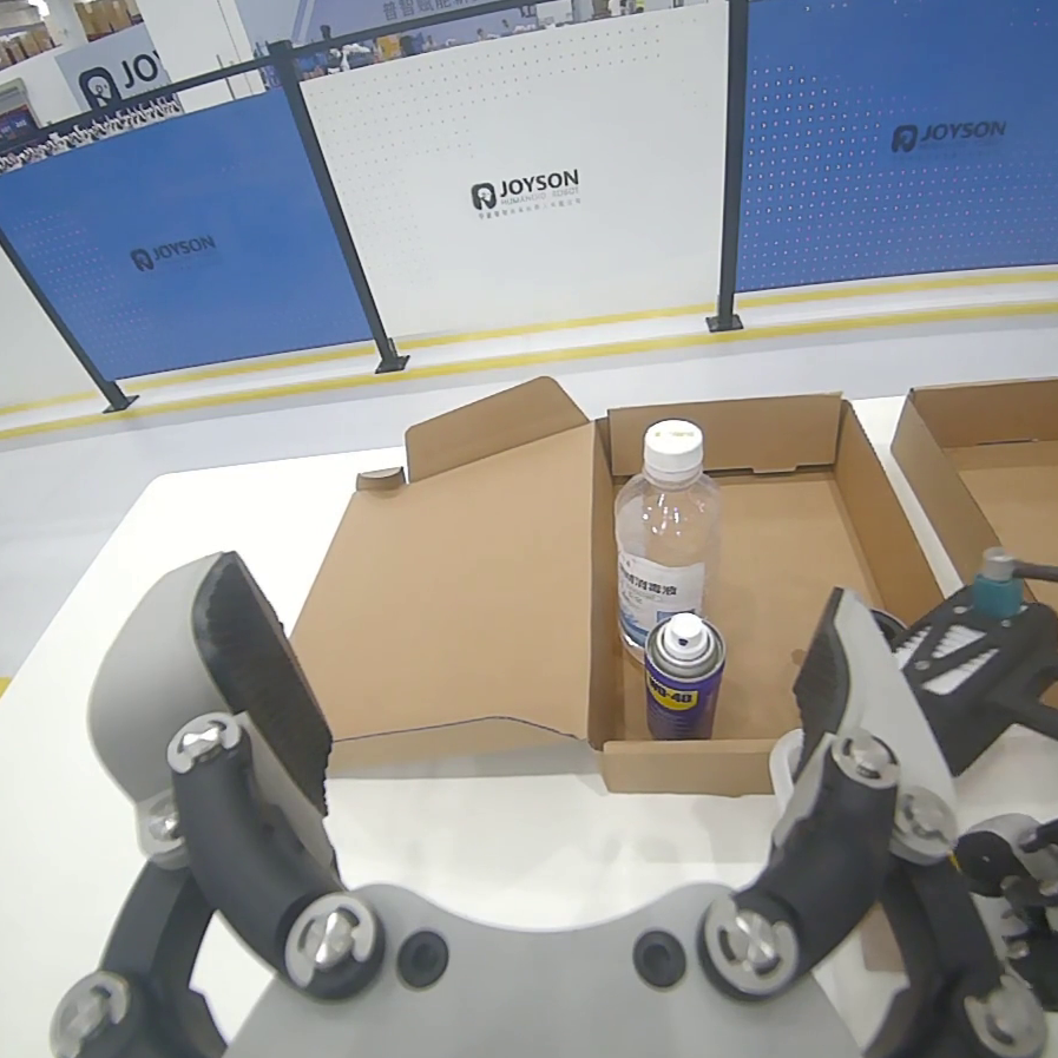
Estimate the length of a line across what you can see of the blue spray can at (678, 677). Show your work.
Actual size: about 4.1 cm
Edges: (645, 677), (722, 677)
Size in pixels = 722 - 645 = 77 px
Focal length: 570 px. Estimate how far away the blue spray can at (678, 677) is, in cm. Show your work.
Depth = focal length * actual size / size in pixels = 570 * 4.1 / 77 = 30.4 cm
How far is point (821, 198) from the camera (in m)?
2.029
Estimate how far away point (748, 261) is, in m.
2.215
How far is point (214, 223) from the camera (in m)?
2.185
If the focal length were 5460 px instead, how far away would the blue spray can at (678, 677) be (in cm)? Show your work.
Depth = focal length * actual size / size in pixels = 5460 * 4.1 / 77 = 290.7 cm
